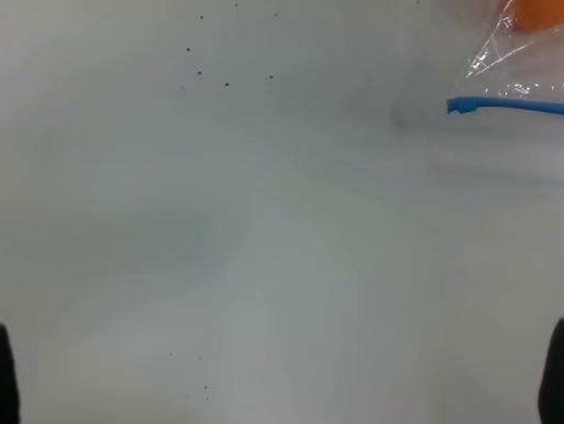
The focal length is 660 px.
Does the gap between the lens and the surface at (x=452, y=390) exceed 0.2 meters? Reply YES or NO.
YES
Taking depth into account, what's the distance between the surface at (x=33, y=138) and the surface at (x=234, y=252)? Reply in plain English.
Roughly 0.160 meters.
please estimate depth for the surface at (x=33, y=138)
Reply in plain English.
It's 0.436 meters away.
